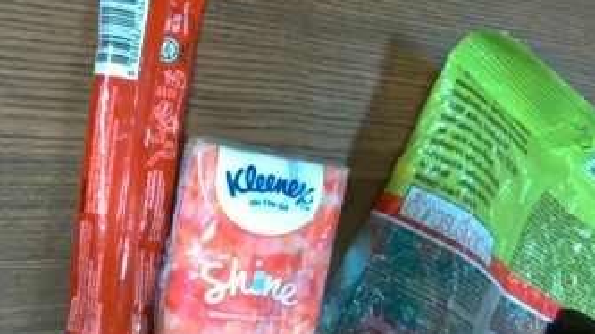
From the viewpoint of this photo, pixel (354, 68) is 22.3 cm away.
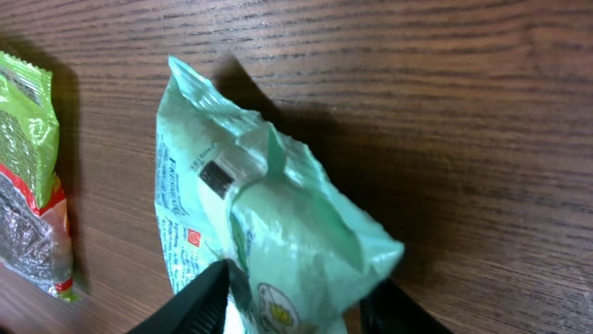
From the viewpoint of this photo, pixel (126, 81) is 12.0 cm away.
